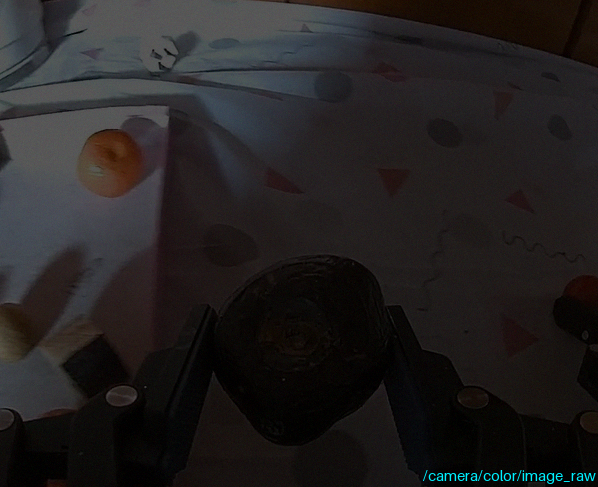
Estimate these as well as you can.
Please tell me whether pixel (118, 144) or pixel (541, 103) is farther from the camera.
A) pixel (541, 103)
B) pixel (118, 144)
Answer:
A) pixel (541, 103)
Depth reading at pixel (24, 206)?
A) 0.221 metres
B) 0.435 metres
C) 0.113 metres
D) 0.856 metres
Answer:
A) 0.221 metres
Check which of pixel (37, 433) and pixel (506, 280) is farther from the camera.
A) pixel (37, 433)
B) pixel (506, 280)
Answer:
B) pixel (506, 280)
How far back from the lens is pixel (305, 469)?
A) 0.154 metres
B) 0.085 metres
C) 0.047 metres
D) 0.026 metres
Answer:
A) 0.154 metres
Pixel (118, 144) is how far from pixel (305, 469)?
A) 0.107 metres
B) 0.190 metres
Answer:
B) 0.190 metres
